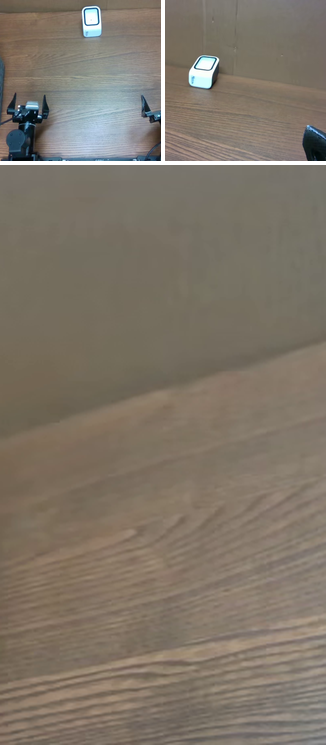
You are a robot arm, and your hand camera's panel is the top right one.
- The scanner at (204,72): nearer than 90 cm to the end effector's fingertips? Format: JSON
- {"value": true}
